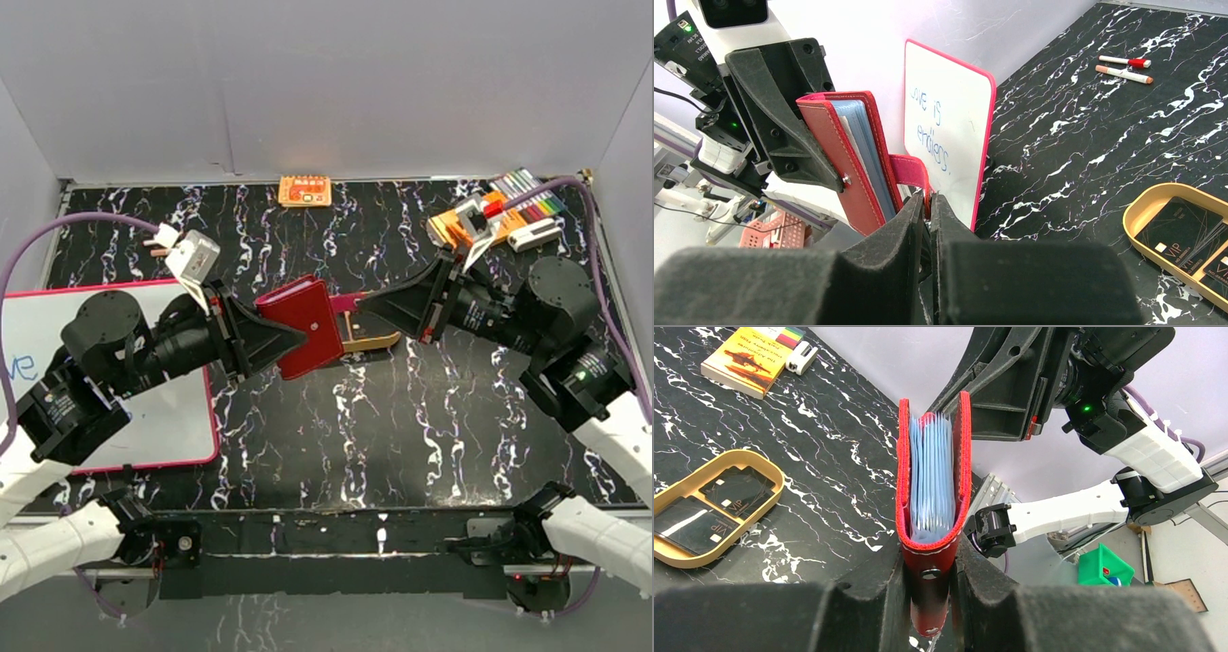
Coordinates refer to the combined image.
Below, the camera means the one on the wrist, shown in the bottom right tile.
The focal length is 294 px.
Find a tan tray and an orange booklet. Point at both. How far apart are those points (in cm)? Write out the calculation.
Tan tray: pixel (776, 472), depth ≈ 48.5 cm
Orange booklet: pixel (749, 357), depth ≈ 59.7 cm
Gap across the image ≈ 27.3 cm
Depth gap = 59.7 − 48.5 = 11.2 cm
Distance = √(gap across the image² + depth gap²) = √(27.3² + 11.2²) = 29.5 cm
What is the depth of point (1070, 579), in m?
0.799
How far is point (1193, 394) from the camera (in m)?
0.578
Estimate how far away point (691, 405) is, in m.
0.500
